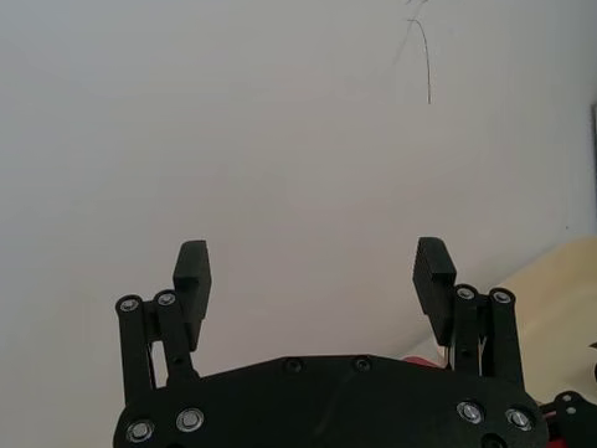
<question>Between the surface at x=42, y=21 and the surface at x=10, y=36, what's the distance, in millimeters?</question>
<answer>27 millimeters</answer>
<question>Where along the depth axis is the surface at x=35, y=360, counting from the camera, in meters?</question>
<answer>0.412 meters</answer>
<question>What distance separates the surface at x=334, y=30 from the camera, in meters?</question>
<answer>0.543 meters</answer>
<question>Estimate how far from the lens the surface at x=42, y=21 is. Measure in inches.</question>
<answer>15.1 inches</answer>
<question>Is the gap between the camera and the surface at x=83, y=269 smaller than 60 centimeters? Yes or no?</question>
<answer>Yes</answer>
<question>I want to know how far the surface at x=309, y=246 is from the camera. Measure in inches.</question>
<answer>21.8 inches</answer>
